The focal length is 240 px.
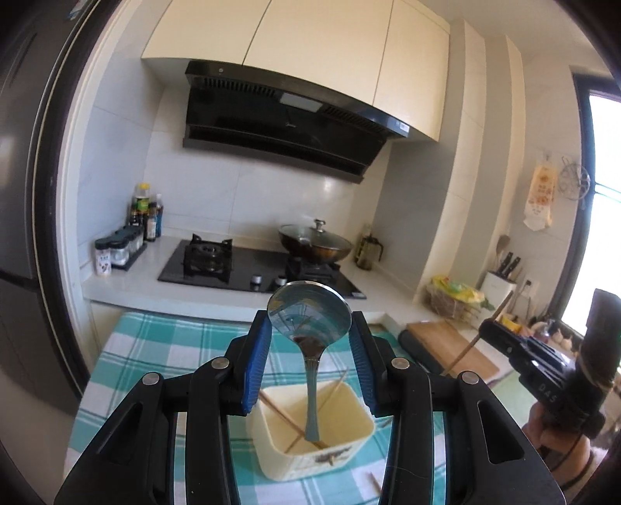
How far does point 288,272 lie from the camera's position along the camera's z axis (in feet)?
3.183

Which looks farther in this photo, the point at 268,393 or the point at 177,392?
the point at 268,393

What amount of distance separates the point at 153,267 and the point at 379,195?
118.9 cm

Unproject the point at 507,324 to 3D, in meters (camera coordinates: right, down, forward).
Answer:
(0.827, 0.279, 0.710)

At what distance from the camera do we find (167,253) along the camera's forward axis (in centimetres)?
83.5

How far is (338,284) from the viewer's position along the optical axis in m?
0.967

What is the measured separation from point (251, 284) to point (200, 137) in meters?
0.657

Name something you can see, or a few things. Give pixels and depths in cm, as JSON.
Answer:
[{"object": "metal spoon", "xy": [309, 317], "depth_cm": 12.4}, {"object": "cream box", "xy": [351, 447], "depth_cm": 25.8}, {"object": "checked cloth", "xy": [155, 350], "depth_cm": 44.9}]

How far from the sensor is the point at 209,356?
498mm

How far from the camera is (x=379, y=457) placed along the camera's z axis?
324 mm

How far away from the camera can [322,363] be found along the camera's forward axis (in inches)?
22.90

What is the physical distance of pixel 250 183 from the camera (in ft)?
3.560

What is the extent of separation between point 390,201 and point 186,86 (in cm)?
117.9

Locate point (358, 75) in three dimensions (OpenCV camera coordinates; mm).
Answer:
(184, -674, 689)

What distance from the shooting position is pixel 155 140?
85.3 centimetres

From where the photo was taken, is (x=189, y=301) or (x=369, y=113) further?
(x=369, y=113)

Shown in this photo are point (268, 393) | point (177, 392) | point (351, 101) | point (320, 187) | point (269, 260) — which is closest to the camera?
point (177, 392)

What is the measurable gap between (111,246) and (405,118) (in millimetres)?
1171
